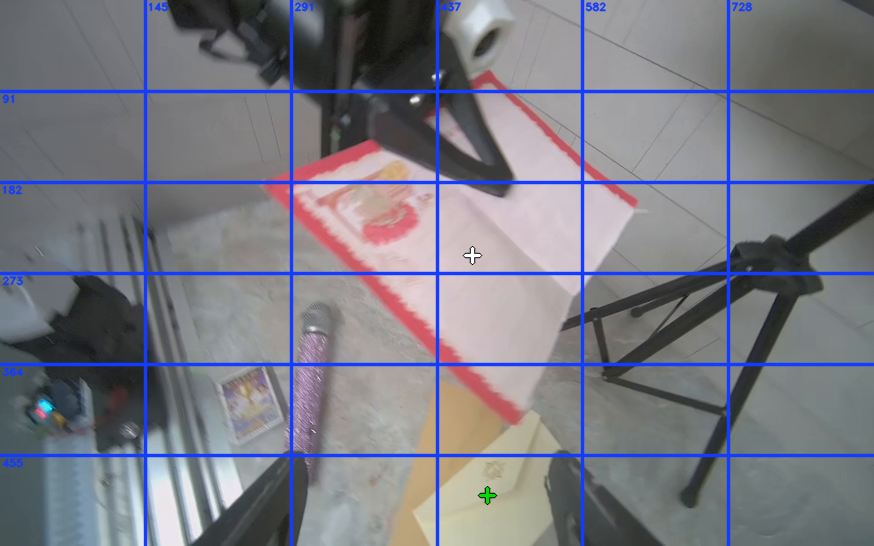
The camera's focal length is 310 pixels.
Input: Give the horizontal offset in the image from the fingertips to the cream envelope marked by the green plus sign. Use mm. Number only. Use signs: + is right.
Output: 83
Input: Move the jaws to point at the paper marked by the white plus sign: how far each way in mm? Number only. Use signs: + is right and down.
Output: 22, -36
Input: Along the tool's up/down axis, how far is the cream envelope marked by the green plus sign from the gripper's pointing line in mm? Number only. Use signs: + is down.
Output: 317
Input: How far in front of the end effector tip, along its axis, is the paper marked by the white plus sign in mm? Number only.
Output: 73
